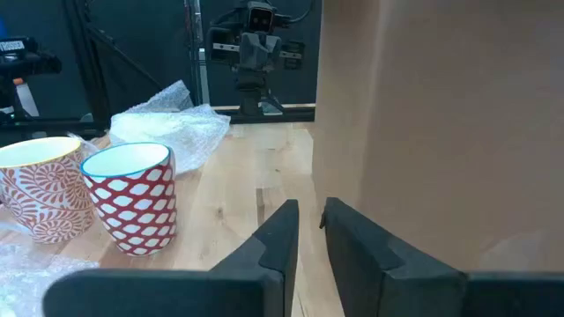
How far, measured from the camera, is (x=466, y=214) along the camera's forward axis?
0.214 meters

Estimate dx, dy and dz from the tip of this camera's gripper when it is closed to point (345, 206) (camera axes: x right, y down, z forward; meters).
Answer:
(0.010, -0.003, -0.013)

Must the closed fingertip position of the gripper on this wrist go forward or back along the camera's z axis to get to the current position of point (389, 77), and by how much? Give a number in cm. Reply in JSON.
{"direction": "forward", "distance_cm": 6.3}

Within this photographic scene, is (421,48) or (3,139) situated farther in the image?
(3,139)

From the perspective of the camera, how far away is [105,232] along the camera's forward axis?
1.144ft

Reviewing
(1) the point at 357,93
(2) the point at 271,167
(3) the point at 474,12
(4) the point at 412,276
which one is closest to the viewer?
(4) the point at 412,276

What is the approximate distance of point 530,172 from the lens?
19.3 centimetres

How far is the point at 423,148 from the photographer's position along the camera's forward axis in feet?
0.626

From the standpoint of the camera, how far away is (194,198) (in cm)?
41.7

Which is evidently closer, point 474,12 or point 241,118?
point 474,12

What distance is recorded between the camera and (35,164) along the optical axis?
283 mm

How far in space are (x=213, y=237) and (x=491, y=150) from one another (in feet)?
0.937

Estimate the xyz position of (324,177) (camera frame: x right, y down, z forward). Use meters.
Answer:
(0.050, 0.021, 0.345)

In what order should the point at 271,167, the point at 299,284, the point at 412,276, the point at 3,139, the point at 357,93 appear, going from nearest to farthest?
the point at 412,276 < the point at 357,93 < the point at 299,284 < the point at 271,167 < the point at 3,139

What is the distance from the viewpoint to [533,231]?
217 mm

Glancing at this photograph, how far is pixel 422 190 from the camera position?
206 mm

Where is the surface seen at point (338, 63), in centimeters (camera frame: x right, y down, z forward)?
(5.1, -8.8, 26.2)

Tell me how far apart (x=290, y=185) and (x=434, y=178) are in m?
0.270

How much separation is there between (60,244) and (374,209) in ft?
1.153

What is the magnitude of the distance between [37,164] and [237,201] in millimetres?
229

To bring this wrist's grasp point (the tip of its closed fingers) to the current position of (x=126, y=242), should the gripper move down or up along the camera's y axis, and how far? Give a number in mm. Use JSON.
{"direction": "down", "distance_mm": 70}

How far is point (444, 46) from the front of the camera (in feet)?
0.531

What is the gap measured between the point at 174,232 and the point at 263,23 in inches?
16.15

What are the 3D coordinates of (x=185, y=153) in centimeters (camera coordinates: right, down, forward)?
(-16.4, -1.0, 48.0)

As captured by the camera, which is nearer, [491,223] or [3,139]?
[491,223]

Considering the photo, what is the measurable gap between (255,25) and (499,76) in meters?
0.459

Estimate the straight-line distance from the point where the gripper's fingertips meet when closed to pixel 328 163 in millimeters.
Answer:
219
